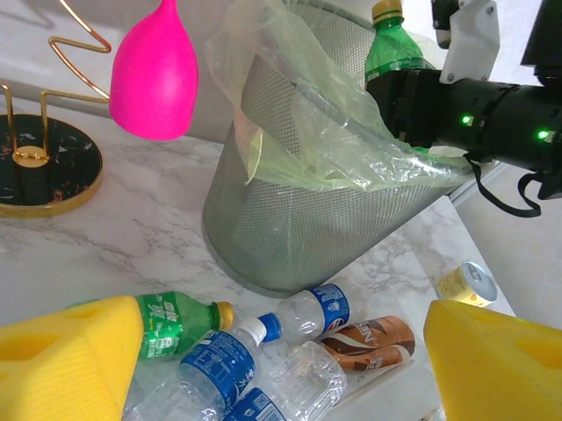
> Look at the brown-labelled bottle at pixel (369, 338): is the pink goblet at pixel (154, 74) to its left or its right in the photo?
left
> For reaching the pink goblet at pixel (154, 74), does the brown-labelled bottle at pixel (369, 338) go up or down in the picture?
up
